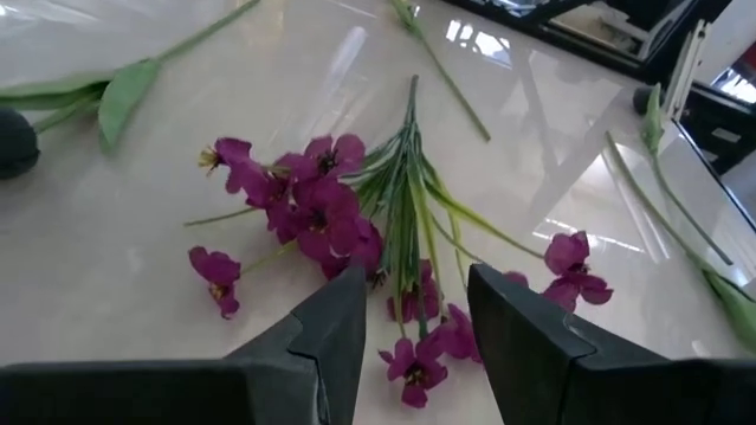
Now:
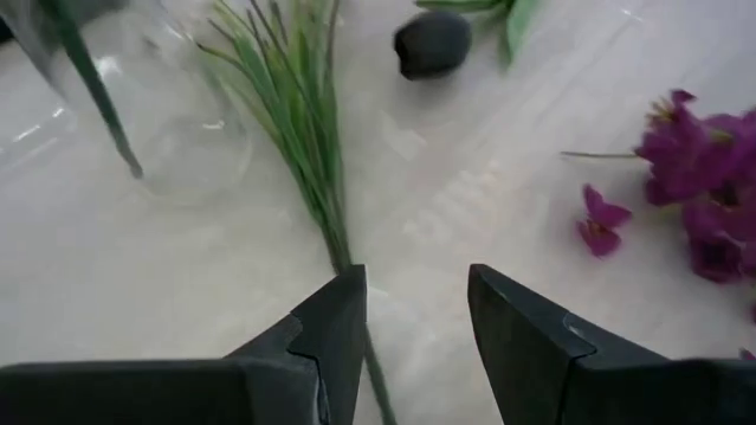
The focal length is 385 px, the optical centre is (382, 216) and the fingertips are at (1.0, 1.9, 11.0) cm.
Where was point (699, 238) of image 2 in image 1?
[325, 263]
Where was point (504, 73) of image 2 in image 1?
[113, 160]
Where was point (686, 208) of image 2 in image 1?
[299, 241]
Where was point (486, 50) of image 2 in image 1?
[85, 142]
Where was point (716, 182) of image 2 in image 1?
[307, 211]
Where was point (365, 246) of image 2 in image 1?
out of view
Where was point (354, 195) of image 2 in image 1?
out of view
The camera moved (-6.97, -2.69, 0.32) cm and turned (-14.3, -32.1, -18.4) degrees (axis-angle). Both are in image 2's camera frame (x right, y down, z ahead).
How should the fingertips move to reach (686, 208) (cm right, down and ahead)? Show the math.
Same point in image 1: (299, 241)
Lens distortion: small
Corrected for the turn = (299, 241) rotated by (14.3, 32.1, 18.4) degrees = (532, 150)
Shift in x = 532 − 686 = -154 px
Pixels from centre = 532 − 382 = 150 px
Depth = (focal length × move right − pixels from centre × move ahead) ÷ shift = (385 × (-6.97) − 150 × 0.32) ÷ (-154) = (-2683.45 − 48) ÷ (-154) = -2731.45 ÷ (-154) = 17.7 cm
Right of the camera ≈ 14.2 cm
Down from the camera ≈ -0.4 cm
From the fingertips = (right, down, depth) − fingertips = (14.2, -0.4, 17.7) − (1.0, 1.9, 11.0) = (13.2, -2.3, 6.7) cm
Would closing now pinch that exact spot? no
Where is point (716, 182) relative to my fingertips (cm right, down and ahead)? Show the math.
Same point in image 1: (307, 211)
Lens distortion: small
Corrected for the turn = (307, 211) rotated by (14.3, 32.1, 18.4) degrees = (552, 120)
Shift in x = 552 − 716 = -164 px
Pixels from centre = 552 − 382 = 170 px
Depth = (focal length × move right − pixels from centre × move ahead) ÷ shift = (385 × (-6.97) − 170 × 0.32) ÷ (-164) = (-2683.45 − 54.4) ÷ (-164) = -2737.85 ÷ (-164) = 16.7 cm
Right of the camera ≈ 14.7 cm
Down from the camera ≈ -1.5 cm
From the fingertips = (right, down, depth) − fingertips = (14.7, -1.5, 16.7) − (1.0, 1.9, 11.0) = (13.7, -3.4, 5.7) cm
Would closing now pinch that exact spot? no
